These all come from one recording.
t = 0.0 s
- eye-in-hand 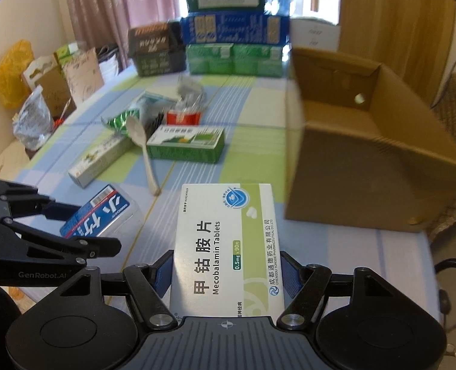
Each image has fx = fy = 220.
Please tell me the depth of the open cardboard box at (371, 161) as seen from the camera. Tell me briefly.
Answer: Somewhere near 17.1 centimeters.
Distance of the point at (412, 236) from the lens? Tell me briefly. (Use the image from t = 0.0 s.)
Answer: Looks like 22.3 centimeters.
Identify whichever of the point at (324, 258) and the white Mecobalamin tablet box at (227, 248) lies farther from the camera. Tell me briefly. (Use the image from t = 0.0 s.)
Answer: The point at (324, 258), I'd say.
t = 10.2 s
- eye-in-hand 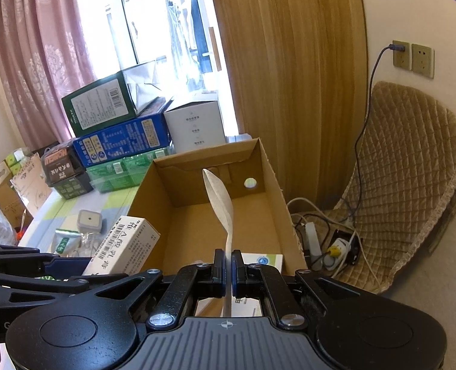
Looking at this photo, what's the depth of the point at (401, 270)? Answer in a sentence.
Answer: It's 46.9 centimeters away.
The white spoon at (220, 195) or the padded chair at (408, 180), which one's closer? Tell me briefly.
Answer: The white spoon, it seems.
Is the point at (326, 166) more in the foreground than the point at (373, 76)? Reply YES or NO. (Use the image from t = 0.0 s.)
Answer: YES
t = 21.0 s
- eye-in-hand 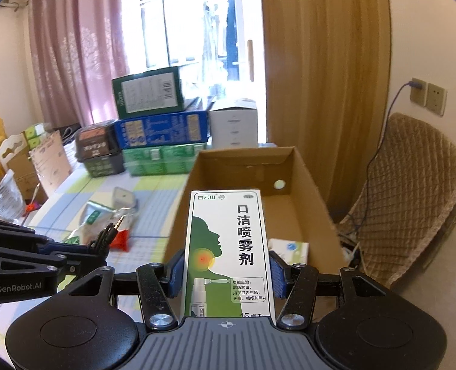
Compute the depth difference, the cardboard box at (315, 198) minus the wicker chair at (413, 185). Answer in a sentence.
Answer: Depth difference is -17.3 centimeters.
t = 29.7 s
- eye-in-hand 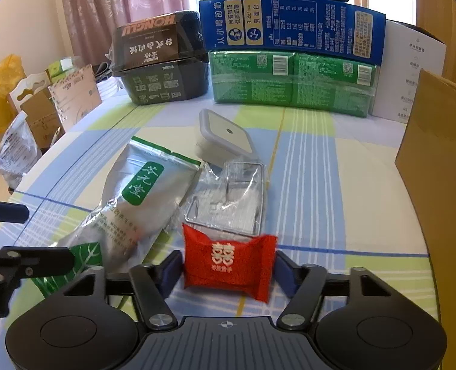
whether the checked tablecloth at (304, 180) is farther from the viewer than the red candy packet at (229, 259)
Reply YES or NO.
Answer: YES
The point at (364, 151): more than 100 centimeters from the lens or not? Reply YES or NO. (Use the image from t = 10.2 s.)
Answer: NO
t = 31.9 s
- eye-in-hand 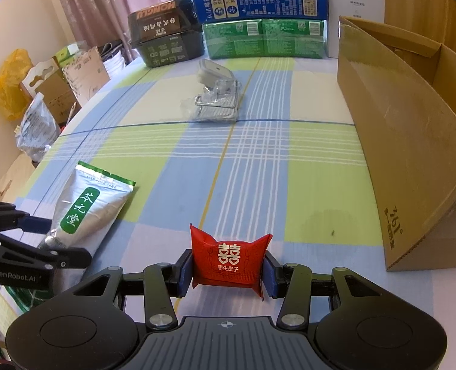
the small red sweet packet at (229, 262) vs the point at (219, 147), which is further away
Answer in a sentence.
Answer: The point at (219, 147), it's more distant.
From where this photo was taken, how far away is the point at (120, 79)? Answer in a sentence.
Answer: The depth is 52.3 centimeters.
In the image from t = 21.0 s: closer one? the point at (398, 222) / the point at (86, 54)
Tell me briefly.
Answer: Closer: the point at (398, 222)
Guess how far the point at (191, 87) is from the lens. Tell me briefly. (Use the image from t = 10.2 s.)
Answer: 193.7 centimeters or so.
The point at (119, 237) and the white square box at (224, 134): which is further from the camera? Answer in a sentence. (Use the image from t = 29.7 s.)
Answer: That's the white square box at (224, 134).
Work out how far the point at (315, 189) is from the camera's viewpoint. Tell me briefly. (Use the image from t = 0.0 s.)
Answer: Estimated at 21.3 centimeters.
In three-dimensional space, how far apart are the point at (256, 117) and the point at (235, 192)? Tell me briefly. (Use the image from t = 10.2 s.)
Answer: approx 34.2 centimeters
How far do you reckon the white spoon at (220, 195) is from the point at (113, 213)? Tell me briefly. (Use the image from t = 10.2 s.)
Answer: 47.2 centimeters
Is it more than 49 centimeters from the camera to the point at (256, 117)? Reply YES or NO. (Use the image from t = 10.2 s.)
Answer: YES
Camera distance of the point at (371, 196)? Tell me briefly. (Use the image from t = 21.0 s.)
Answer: Close to 73.8 centimeters.
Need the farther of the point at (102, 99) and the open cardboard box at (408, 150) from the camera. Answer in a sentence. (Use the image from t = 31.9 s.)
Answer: The point at (102, 99) is more distant.
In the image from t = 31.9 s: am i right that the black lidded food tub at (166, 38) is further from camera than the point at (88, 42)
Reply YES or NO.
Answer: NO
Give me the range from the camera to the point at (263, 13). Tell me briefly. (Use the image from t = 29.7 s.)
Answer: Somewhere near 24.9 centimeters.
